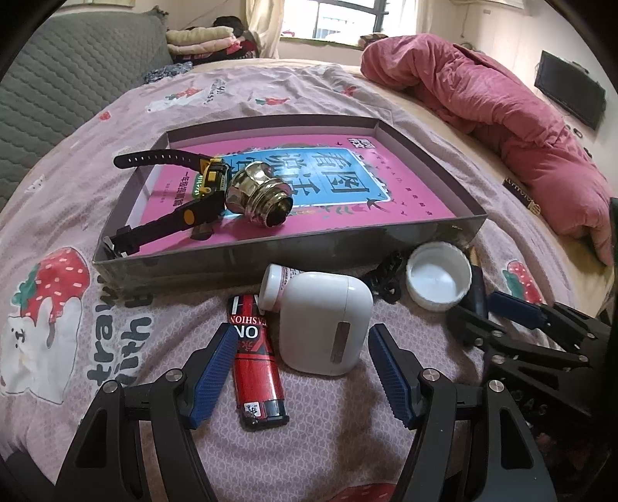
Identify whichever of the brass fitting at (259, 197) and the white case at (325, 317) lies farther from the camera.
The brass fitting, it's more distant.

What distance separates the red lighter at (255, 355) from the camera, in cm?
Around 11.9 centimeters.

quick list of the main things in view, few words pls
shallow tray, black-strapped watch, metal fitting, red lighter-like item, white case, white bottle, round white item, pink blanket, grippers

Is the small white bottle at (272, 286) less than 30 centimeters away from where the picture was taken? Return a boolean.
True

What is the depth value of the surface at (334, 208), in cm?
The surface at (334, 208) sits about 19.1 centimeters away.

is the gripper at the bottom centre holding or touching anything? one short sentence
No, its blue-padded fingers are open and not gripping anything.

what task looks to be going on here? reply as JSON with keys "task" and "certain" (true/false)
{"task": "picking up small items from the bed, probably to put them in the shallow tray", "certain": false}

